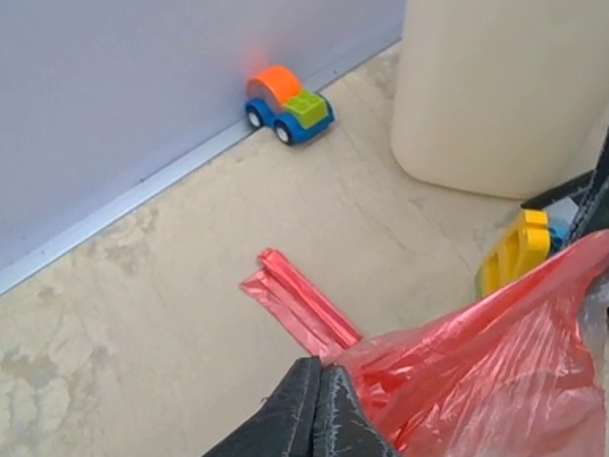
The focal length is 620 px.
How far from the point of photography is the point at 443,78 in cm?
51.3

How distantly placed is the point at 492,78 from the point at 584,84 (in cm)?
7.3

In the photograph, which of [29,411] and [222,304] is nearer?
[29,411]

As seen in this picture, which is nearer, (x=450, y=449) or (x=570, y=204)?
(x=450, y=449)

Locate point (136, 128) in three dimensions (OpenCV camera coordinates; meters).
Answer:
(-0.156, -0.092, 0.601)

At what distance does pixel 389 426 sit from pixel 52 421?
40.7 cm

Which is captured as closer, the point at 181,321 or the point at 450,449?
the point at 450,449

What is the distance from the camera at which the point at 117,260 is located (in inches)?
22.66

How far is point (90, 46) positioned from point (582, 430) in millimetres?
475

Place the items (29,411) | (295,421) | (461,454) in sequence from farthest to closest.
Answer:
(29,411)
(461,454)
(295,421)

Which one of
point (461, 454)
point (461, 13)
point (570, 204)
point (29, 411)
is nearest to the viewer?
point (461, 454)

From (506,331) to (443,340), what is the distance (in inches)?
0.73

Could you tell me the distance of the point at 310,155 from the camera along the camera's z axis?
25.63 inches

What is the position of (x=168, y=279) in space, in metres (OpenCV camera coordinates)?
(-0.121, 0.046, 0.564)

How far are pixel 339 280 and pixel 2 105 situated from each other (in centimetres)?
30.5

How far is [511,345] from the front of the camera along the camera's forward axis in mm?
167

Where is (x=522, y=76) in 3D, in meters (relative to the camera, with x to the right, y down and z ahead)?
(0.173, -0.120, 0.484)

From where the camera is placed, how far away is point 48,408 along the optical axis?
19.45 inches

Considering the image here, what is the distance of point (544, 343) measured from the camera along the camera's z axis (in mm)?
166

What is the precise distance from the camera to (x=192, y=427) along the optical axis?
485mm

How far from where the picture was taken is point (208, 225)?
23.59 inches

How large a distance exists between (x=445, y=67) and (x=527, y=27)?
76 mm

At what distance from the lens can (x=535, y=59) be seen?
46.8 centimetres
